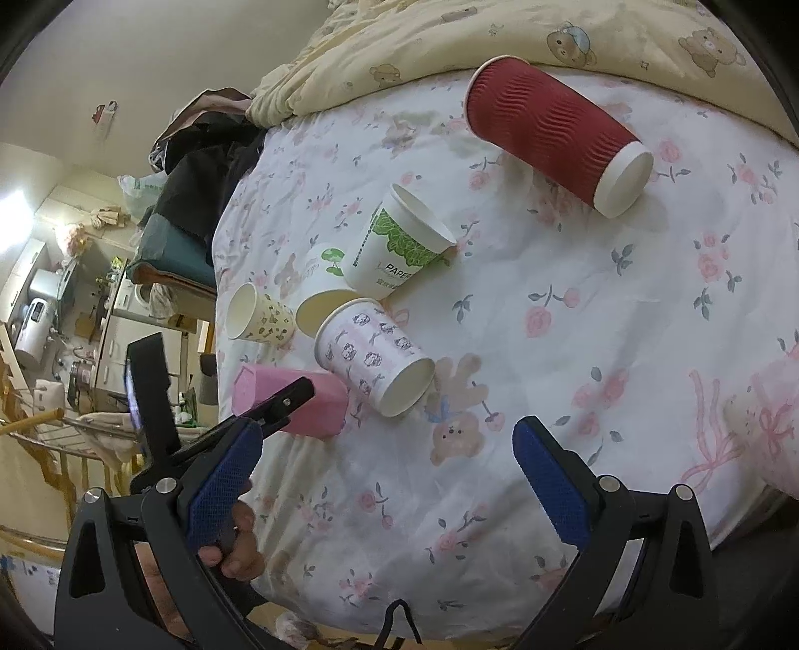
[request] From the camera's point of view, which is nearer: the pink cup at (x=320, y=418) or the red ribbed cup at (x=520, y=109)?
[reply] Looking at the pink cup at (x=320, y=418) and the red ribbed cup at (x=520, y=109), what sits nearer the lens is the red ribbed cup.
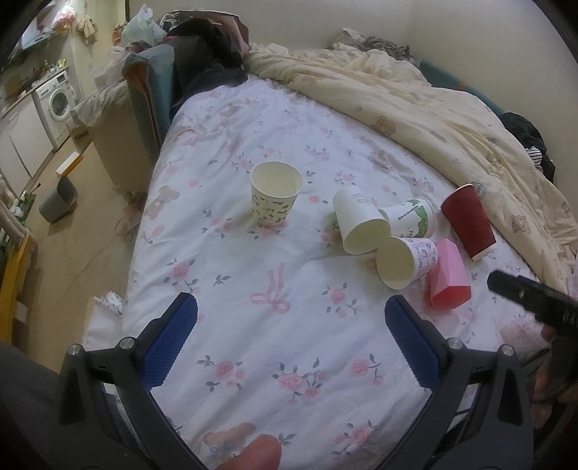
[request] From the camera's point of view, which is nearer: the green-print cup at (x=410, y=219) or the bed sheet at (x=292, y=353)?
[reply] Looking at the green-print cup at (x=410, y=219) and the bed sheet at (x=292, y=353), what sits nearer the lens is the bed sheet.
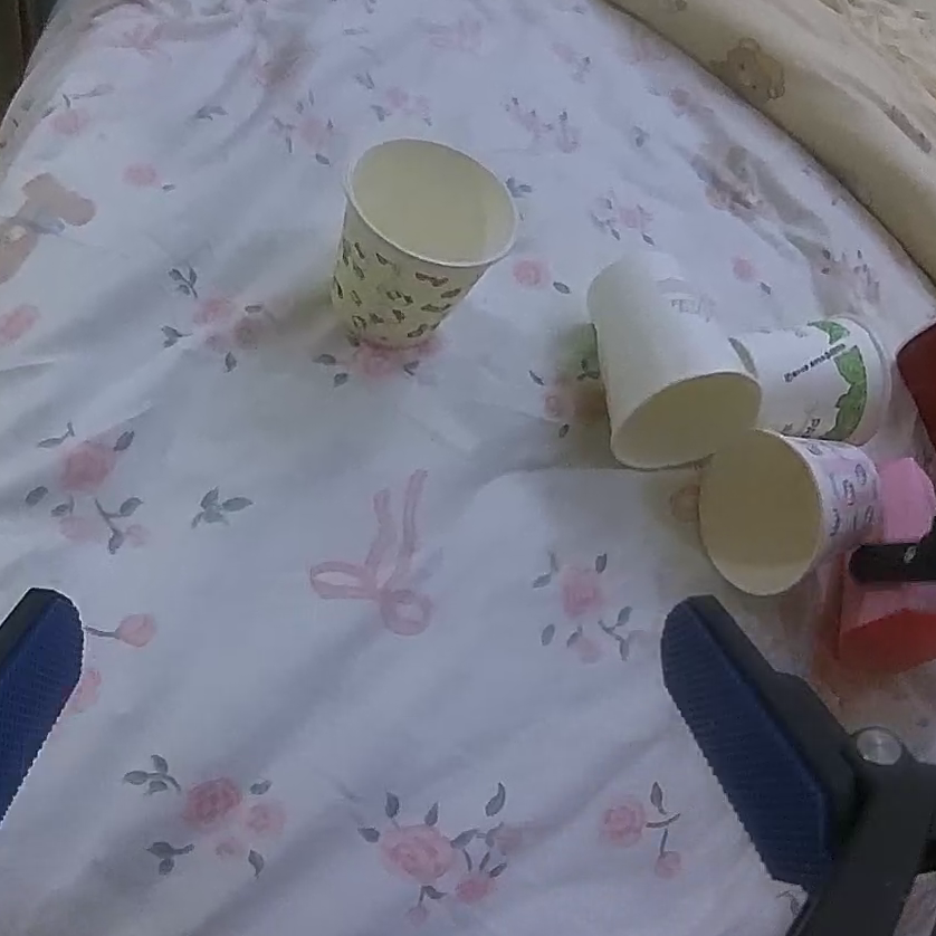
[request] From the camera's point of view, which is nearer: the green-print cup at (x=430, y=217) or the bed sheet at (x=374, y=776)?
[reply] Looking at the green-print cup at (x=430, y=217) and the bed sheet at (x=374, y=776), what sits nearer the lens is the bed sheet.
